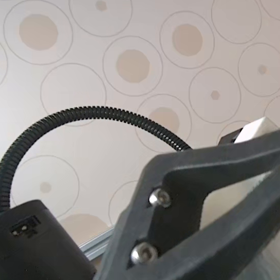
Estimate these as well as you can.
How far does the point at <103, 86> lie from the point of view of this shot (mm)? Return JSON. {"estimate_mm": 693}
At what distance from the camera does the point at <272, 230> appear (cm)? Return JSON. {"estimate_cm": 8.3}
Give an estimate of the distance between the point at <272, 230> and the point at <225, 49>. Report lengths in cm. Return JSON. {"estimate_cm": 64.6}
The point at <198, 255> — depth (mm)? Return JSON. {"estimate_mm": 90}
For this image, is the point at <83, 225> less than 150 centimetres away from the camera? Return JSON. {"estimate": true}
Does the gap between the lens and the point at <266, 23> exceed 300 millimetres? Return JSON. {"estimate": true}
